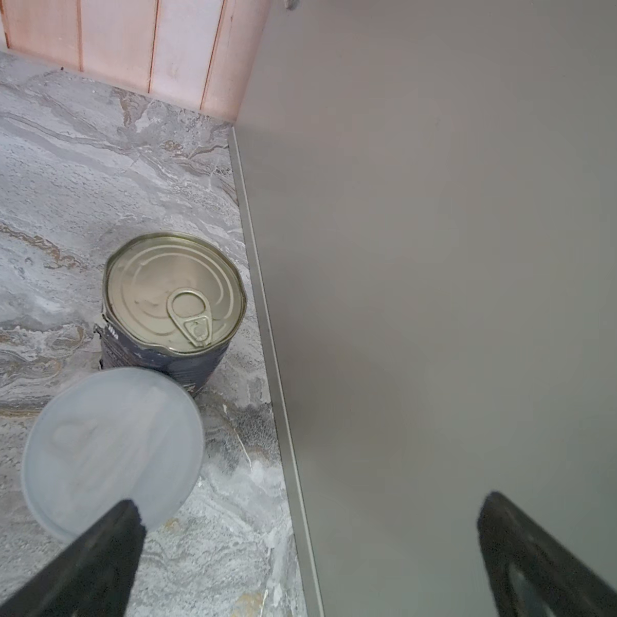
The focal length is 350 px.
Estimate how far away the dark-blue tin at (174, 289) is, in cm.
18.9
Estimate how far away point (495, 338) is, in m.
0.132
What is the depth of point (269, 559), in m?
0.246
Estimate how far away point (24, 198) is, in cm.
28.3
